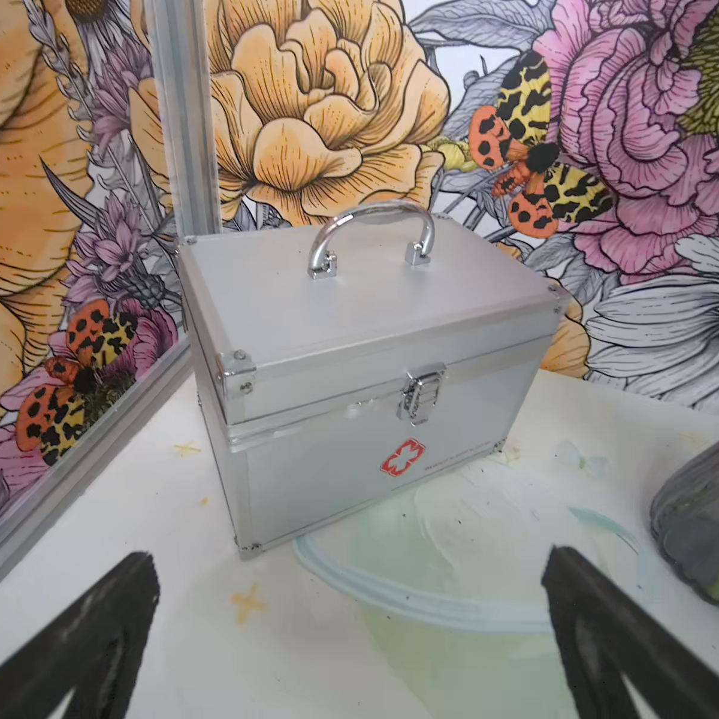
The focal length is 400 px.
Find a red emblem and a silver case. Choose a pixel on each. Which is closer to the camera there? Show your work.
Red emblem: pixel (409, 453), depth ≈ 30.1 cm
Silver case: pixel (301, 393), depth ≈ 21.2 cm
Comparison: 21.2 < 30.1
Answer: silver case
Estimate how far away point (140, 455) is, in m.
0.336
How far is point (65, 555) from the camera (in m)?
0.271
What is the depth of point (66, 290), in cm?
34.4
